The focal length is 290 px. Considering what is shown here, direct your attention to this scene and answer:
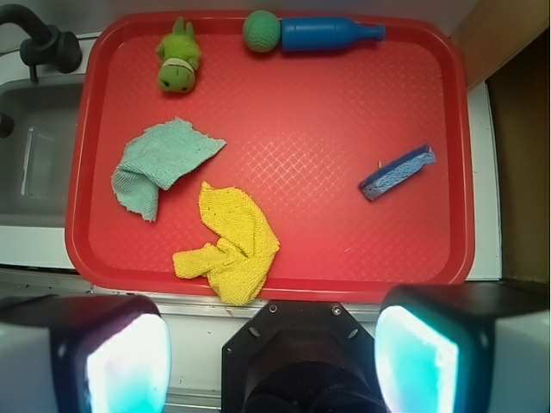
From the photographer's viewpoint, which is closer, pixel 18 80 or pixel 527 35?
pixel 527 35

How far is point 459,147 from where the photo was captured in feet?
0.90

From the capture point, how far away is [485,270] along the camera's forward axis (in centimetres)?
27.8

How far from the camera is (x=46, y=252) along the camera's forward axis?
296 millimetres

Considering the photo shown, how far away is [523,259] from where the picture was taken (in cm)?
25.4

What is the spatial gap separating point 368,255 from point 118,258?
0.25 m

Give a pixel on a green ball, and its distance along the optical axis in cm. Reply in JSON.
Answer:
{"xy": [261, 32], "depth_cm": 27.6}

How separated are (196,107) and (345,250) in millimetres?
212

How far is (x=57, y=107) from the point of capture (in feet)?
1.02

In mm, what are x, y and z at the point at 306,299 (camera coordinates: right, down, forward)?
(42, 83, 262)

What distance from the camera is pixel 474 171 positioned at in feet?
0.94

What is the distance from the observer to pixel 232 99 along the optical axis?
0.974 feet

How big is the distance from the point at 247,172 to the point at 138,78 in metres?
0.16

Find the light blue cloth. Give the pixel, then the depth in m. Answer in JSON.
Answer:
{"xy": [154, 163], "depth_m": 0.266}

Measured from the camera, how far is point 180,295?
0.902ft

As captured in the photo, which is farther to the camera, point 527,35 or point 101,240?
point 101,240

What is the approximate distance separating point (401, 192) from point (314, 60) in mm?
165

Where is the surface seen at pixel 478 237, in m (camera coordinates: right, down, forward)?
(0.224, 0.027, 0.280)

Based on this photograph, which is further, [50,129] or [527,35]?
[50,129]
